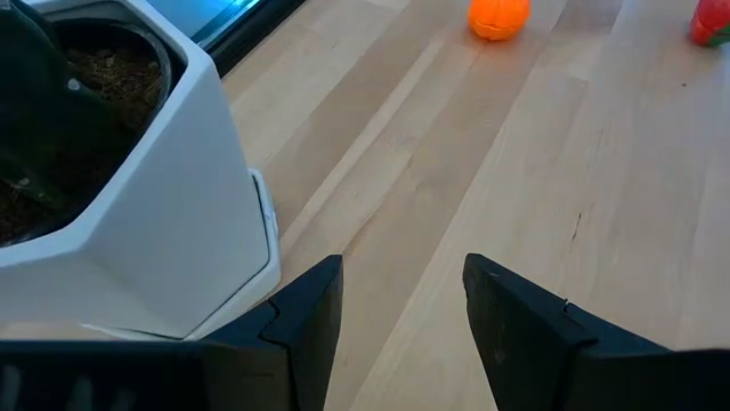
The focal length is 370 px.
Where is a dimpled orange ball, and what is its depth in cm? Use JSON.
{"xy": [497, 16], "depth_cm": 32.0}
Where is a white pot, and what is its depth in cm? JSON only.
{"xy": [157, 266], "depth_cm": 13.4}
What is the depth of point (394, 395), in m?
0.197
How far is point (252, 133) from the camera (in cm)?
29.7
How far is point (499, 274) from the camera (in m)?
0.090
